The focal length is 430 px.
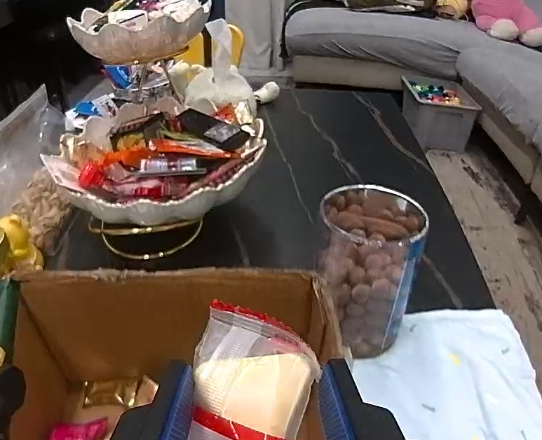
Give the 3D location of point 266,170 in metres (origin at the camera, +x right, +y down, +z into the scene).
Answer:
(-0.007, -0.080, 0.701)

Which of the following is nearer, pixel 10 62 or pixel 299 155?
pixel 299 155

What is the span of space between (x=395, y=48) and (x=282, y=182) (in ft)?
4.311

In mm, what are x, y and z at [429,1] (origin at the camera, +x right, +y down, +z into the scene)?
(806, -1125, 1896)

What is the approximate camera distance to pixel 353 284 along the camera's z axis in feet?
1.204

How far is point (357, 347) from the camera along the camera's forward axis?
0.398 meters

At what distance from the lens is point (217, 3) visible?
90.26 inches

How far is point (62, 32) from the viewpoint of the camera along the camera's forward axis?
174.2 cm

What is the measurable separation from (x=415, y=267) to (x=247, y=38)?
233.1cm

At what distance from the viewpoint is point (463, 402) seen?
35.7 cm

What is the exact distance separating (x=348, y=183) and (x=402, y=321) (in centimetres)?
28.5

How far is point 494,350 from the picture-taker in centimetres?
40.0

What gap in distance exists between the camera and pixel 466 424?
1.110ft

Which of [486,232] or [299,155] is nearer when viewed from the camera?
[299,155]

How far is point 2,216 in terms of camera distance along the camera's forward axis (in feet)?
1.669

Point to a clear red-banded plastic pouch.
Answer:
[250, 403]

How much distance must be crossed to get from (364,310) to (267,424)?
27.8 centimetres

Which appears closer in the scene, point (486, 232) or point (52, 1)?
point (486, 232)
